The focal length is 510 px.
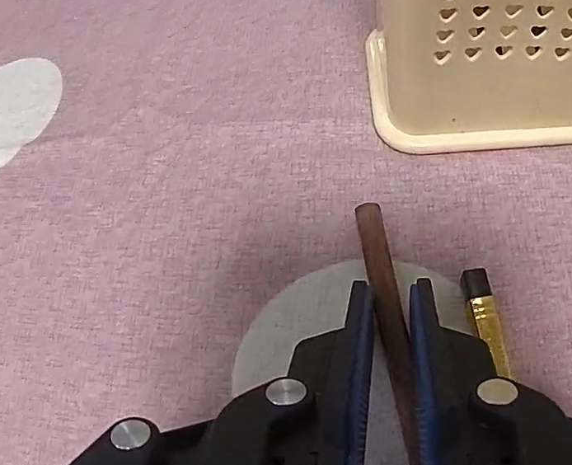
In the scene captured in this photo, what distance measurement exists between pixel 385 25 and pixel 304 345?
0.276 ft

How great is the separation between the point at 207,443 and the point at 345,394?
0.082ft

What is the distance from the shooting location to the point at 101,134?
0.178 metres

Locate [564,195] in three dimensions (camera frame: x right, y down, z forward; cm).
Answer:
(8.5, -1.0, 13.9)

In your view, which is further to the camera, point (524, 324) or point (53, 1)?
point (53, 1)

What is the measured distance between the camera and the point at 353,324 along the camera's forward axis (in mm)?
102

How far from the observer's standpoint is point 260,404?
0.080 meters

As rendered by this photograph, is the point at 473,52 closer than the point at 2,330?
Yes

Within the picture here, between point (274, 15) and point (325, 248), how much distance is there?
11.2cm

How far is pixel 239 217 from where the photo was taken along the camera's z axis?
152mm

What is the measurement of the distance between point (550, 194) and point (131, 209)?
133 mm

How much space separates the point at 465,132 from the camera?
149mm

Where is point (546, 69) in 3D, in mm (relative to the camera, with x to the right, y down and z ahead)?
(72, -45, 123)

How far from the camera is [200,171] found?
0.163 meters

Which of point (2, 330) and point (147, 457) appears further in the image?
point (2, 330)

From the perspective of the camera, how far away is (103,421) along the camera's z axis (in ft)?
0.415

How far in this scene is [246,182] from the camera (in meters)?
0.158

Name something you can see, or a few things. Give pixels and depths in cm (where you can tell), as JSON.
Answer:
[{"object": "gold band", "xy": [483, 321]}, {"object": "pink polka-dot table", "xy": [102, 124], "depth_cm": 18.0}, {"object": "brown wooden chopstick", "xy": [379, 265], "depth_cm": 13.6}]
